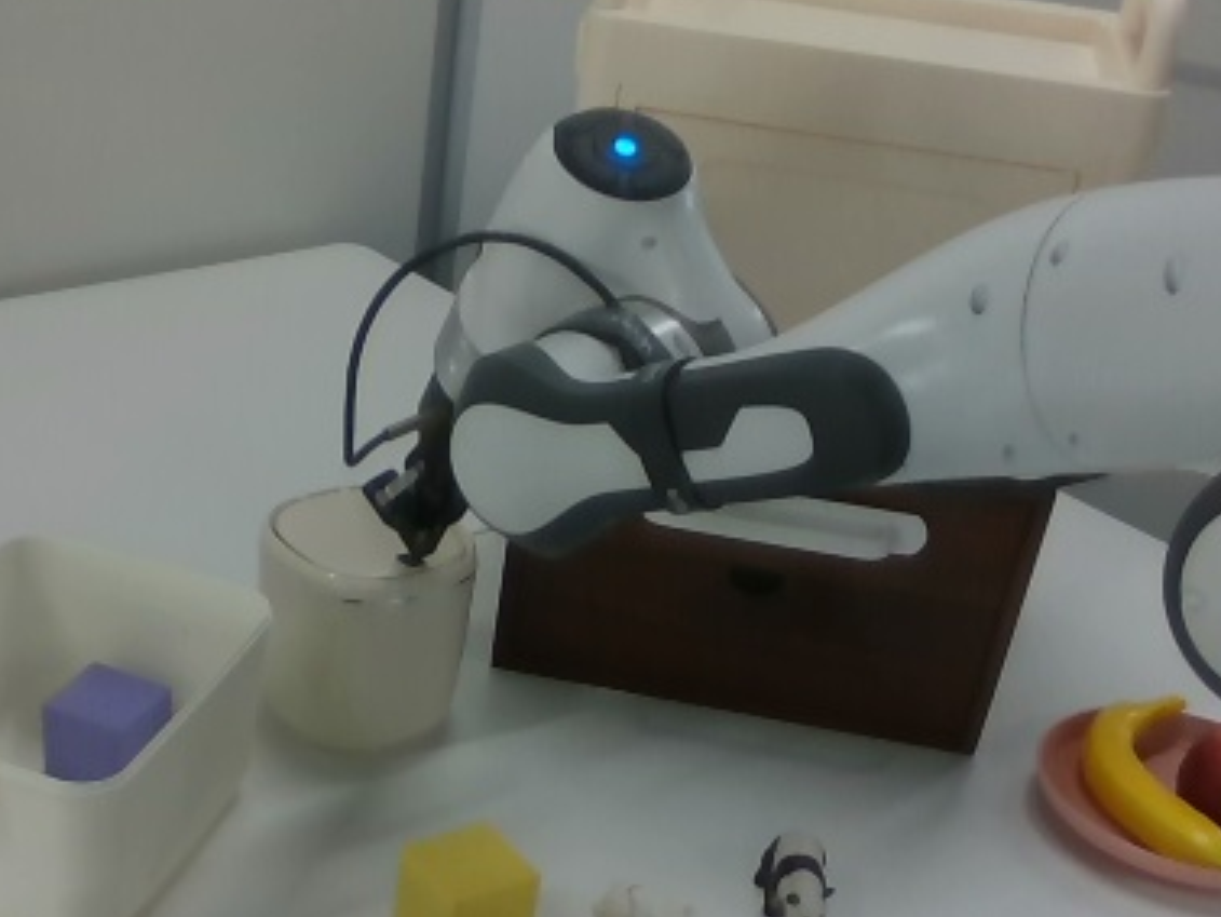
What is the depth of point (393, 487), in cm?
115.1
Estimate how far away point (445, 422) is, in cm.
110.5
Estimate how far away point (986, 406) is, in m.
0.769
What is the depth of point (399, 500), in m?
1.162
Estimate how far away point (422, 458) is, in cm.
113.8
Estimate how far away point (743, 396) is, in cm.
81.9
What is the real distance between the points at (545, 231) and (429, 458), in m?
0.203
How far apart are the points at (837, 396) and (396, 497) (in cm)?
40.5
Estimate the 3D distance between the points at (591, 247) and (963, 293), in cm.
23.0
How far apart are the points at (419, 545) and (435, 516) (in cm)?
5.0
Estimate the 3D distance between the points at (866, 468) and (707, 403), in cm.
7.5
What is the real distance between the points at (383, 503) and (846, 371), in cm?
41.1
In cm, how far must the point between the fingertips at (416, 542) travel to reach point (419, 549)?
1.4
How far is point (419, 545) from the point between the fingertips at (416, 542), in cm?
1.5
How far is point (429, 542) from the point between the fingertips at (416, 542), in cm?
2.4
